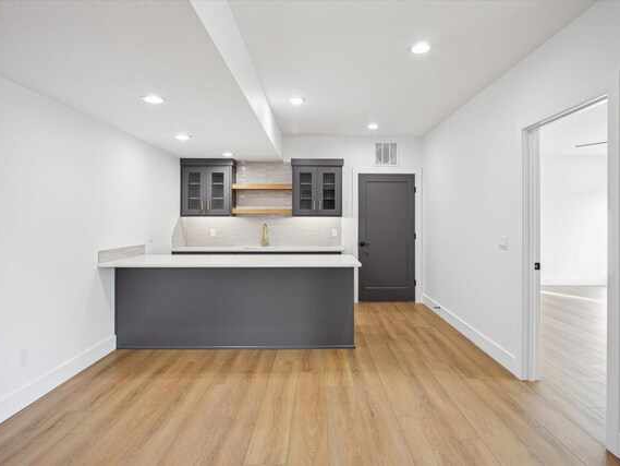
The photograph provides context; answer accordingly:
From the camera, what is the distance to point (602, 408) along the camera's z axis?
2459 millimetres

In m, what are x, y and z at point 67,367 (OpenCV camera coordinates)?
(-2.00, 1.10, 3.01)

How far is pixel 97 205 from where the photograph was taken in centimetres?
345

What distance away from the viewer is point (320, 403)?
257 centimetres

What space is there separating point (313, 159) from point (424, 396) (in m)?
3.82

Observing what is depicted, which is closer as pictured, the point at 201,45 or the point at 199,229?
the point at 201,45

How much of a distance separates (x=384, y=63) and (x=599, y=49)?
1.48m

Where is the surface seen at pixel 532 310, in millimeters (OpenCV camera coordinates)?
(1816, 631, 2902)

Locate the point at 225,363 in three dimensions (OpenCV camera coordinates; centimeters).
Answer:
(-78, 120, 332)

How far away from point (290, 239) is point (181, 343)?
256 centimetres

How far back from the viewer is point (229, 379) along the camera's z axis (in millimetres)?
2989

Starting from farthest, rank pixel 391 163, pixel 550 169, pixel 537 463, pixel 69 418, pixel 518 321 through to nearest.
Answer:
pixel 550 169, pixel 391 163, pixel 518 321, pixel 69 418, pixel 537 463

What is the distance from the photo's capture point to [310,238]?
5.86 meters

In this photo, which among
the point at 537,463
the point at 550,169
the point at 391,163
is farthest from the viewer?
the point at 550,169

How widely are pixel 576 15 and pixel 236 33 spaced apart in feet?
7.40

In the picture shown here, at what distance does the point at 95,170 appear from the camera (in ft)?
11.2

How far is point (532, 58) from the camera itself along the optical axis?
2833mm

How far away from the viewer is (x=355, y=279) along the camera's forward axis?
18.8ft

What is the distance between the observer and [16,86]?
2.54 m

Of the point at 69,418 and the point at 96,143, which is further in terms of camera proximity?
the point at 96,143

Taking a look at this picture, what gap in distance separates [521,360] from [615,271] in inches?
49.4

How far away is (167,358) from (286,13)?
3.10 m

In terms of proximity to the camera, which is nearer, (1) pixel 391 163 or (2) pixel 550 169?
(1) pixel 391 163
